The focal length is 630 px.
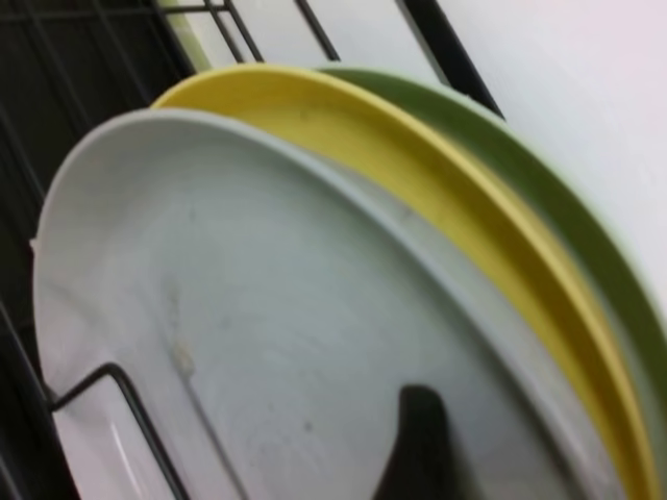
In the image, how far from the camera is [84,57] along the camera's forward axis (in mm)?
298

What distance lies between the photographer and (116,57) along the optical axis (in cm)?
30.7

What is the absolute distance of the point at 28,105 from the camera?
0.275m

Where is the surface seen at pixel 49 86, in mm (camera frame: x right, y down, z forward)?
(-121, -81, 283)

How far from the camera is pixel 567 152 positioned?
0.212m

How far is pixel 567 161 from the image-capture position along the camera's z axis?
212 mm

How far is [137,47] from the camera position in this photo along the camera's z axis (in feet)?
1.017

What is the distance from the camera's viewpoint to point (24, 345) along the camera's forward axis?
23.7 centimetres

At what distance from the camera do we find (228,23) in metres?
0.322

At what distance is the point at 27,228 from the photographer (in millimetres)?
254
